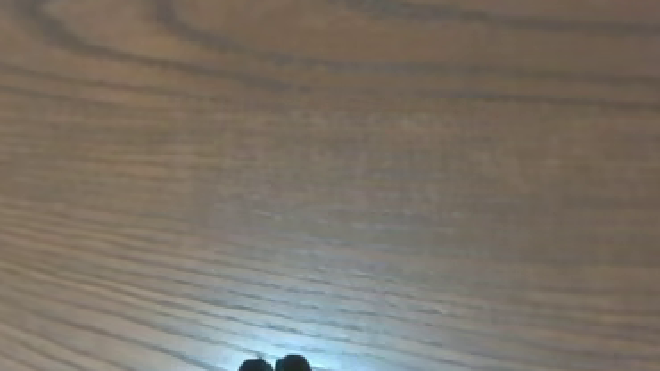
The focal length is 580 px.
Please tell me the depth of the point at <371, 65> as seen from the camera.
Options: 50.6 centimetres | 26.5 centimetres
26.5 centimetres
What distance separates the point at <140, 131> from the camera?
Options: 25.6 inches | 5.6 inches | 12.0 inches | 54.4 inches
12.0 inches
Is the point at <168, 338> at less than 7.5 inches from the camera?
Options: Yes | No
No
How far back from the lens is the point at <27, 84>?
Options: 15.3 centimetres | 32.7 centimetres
32.7 centimetres
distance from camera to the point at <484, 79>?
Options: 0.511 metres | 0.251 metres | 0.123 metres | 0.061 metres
0.251 metres
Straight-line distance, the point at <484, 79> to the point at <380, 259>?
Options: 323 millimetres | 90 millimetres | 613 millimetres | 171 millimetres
90 millimetres
